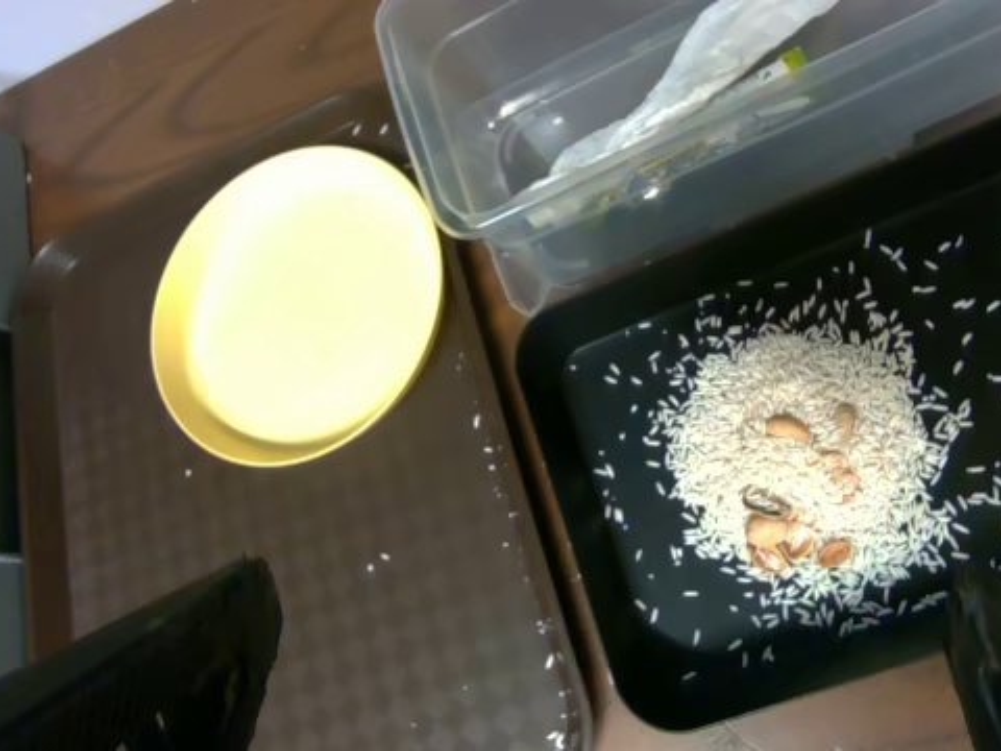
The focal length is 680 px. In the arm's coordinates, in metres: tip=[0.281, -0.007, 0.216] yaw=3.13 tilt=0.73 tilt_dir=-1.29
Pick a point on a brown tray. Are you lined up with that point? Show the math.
Brown tray: pixel (426, 664)
Going straight down, the gripper lands at: (729, 575)
Error right in the image ≈ -0.147 m
Error up in the image ≈ -0.043 m
Image right, in the arm's axes = (cos(yaw), sin(yaw)) = (cos(3.13), sin(3.13)) = (-1.000, 0.012)
Image up, in the arm's axes = (-sin(yaw), cos(yaw)) = (-0.012, -1.000)
Move = error right × image right + error up × image up = -0.147 × (-1.000, 0.012) + (-0.043) × (-0.012, -1.000) = (0.148, 0.041) m
New position = tip + move = (0.281, -0.007) + (0.148, 0.041) = (0.429, 0.034) m
Length of the move = √(0.148² + 0.041²) = 0.154 m
Lined up (within 0.02 m)? 0.154 ≥ 0.02, so no
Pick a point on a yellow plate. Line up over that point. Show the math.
Yellow plate: pixel (301, 284)
Going straight down, the gripper lands at: (729, 575)
Error right in the image ≈ -0.237 m
Error up in the image ≈ 0.159 m
Image right, in the arm's axes = (cos(yaw), sin(yaw)) = (cos(3.13), sin(3.13)) = (-1.000, 0.012)
Image up, in the arm's axes = (-sin(yaw), cos(yaw)) = (-0.012, -1.000)
Move = error right × image right + error up × image up = -0.237 × (-1.000, 0.012) + 0.159 × (-0.012, -1.000) = (0.235, -0.162) m
New position = tip + move = (0.281, -0.007) + (0.235, -0.162) = (0.516, -0.169) m
Length of the move = √(0.235² + (-0.162)²) = 0.285 m
Lined up already (within 0.02 m)? 0.285 ≥ 0.02, so no
